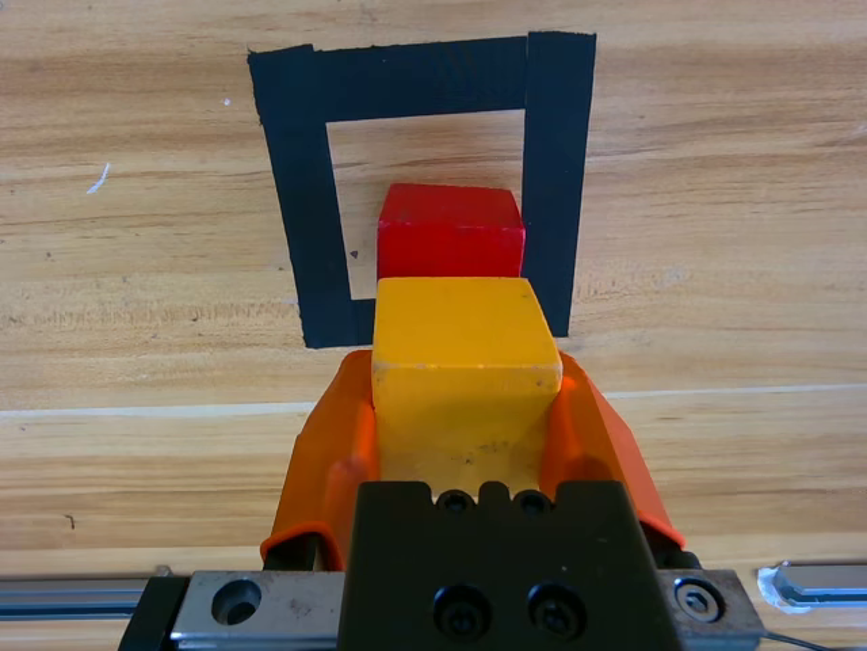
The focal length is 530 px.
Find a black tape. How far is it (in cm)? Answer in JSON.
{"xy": [308, 88], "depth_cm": 16.1}
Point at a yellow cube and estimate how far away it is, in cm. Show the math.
Position in the image: (468, 369)
Opposite edges: (373, 385), (560, 385)
Apparent span = 560 - 373 = 187 px
Actual span: about 4.1 cm
Depth = focal length * actual span / apparent span = 530 * 4.1 / 187 = 11.6 cm
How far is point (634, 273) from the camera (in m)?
0.191
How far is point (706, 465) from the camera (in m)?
0.239
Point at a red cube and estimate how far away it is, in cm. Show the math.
Position in the image: (440, 231)
Opposite edges: (378, 230), (523, 230)
Apparent span = 523 - 378 = 145 px
Actual span: about 3.9 cm
Depth = focal length * actual span / apparent span = 530 * 3.9 / 145 = 14.3 cm
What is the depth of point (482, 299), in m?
0.133
